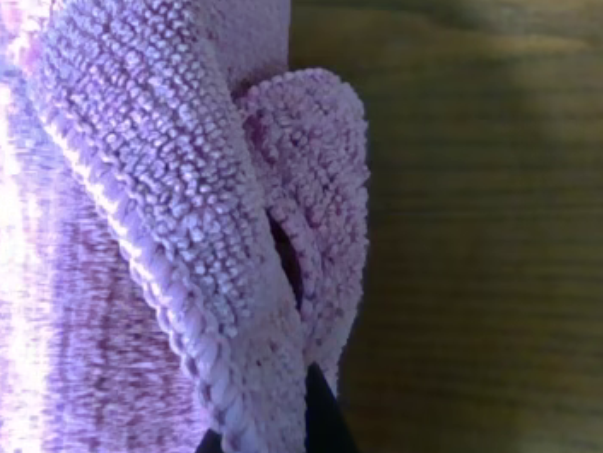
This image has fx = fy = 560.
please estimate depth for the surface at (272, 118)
~0.107 metres

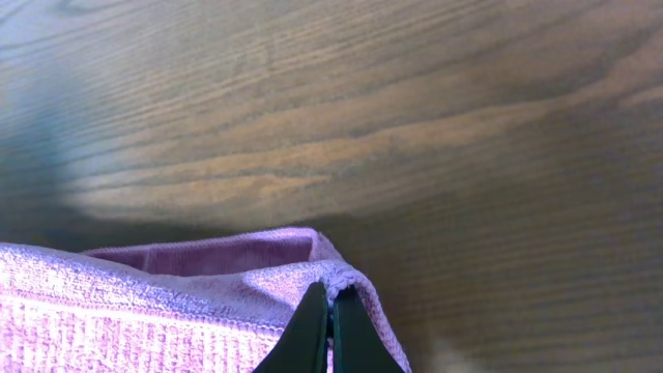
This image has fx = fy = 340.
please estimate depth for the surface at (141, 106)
~0.243 metres

